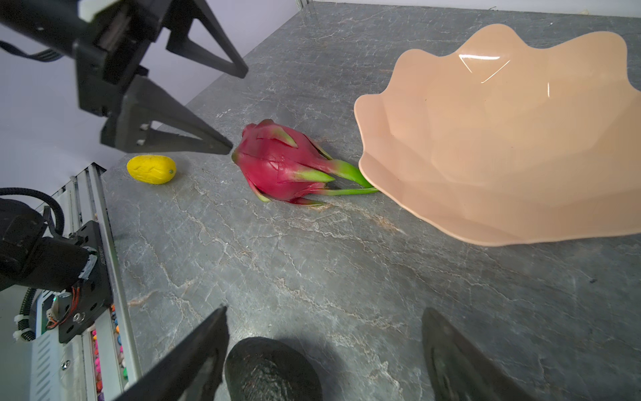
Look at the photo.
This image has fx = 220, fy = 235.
For the shortest reach from an image edge to the fruit bowl at (501, 128), should the arm enter from the right or left edge?
Answer:
right
Swinging the camera right or left: which one points it more away from the fruit bowl at (501, 128)?
Answer:
left
Is this statement false or true: the dragon fruit at (285, 166) is not to the right of the yellow fruit at (152, 169)?
Answer:
false
From the camera's view, which side of the dragon fruit at (285, 166) faces away from the yellow fruit at (152, 169), left or right, so a sideways reach there won't hit the yellow fruit at (152, 169)?
Answer:
right
